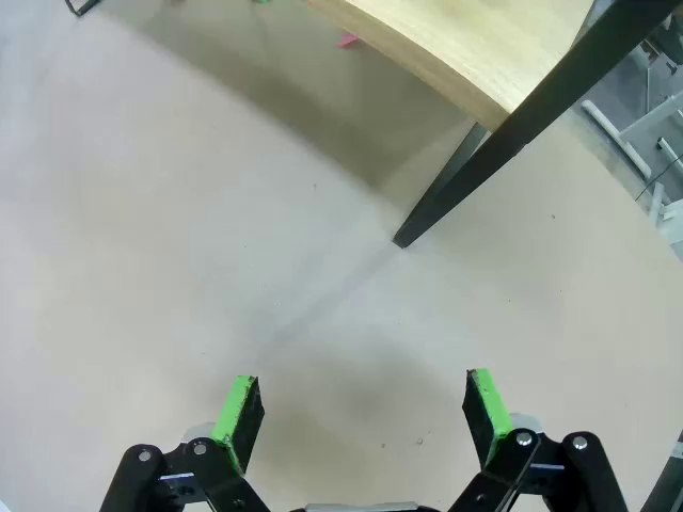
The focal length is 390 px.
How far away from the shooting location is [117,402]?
0.23 meters

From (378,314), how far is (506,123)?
0.17m

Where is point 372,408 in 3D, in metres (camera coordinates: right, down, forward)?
(0.022, 0.096, 0.247)

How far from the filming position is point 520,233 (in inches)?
11.04

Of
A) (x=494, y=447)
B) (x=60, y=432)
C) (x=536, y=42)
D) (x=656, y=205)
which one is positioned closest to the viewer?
(x=494, y=447)

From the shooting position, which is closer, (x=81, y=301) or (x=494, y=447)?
(x=494, y=447)

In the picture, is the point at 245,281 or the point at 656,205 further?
the point at 656,205

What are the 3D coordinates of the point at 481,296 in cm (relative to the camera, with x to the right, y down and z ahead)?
(10.4, 2.3, 26.8)

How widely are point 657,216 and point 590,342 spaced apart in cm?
165.4

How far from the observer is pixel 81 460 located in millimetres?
214

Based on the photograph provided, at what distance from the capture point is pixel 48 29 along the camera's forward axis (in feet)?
0.87

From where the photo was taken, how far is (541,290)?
0.28 meters

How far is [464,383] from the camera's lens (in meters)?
0.26

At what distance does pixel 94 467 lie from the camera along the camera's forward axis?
21.5 cm

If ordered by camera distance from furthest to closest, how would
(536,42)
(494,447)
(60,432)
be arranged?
(60,432) > (536,42) > (494,447)

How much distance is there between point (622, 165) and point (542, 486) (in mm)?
1854

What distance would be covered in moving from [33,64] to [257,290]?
1.090 feet

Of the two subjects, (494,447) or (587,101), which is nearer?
(494,447)

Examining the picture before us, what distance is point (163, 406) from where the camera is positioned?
230 millimetres

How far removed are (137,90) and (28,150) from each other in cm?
11.4

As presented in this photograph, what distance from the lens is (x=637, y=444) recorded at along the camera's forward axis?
26.4 cm

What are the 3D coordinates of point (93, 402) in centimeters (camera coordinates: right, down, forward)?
(-17.6, 9.8, 22.3)

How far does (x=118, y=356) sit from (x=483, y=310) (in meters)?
0.26
